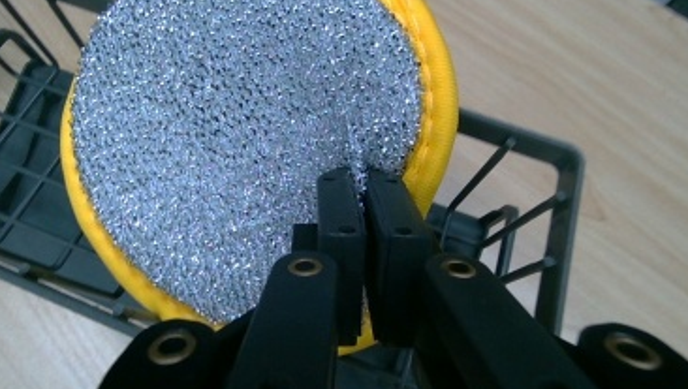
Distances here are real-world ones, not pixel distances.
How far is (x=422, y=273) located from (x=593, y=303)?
7.13 inches

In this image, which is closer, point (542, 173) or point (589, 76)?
point (542, 173)

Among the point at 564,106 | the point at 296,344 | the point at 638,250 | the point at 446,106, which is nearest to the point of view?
the point at 296,344

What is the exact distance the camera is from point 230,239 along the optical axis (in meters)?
0.107

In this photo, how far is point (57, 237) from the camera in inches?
7.01

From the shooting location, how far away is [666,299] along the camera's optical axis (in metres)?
0.217

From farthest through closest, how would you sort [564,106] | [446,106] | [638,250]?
[564,106]
[638,250]
[446,106]

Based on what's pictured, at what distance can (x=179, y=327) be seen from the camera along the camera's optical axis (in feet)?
0.197

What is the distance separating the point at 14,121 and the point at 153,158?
0.420 ft

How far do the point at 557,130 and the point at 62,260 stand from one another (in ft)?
0.902

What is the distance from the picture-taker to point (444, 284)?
69 millimetres

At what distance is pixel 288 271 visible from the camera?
7.0cm

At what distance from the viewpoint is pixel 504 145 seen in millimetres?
133

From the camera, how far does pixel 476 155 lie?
9.43 inches

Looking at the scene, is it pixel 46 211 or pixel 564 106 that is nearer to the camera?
pixel 46 211

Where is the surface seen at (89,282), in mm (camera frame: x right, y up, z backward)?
(-115, -40, -178)

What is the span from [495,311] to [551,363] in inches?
0.42

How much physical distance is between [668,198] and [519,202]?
0.087 metres

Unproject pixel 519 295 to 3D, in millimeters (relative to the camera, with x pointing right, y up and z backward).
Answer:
(88, -51, -211)

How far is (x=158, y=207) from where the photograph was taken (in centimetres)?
10.7

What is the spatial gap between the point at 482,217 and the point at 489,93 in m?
0.085

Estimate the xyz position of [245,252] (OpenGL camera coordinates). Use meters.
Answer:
(-0.026, -0.015, -0.107)
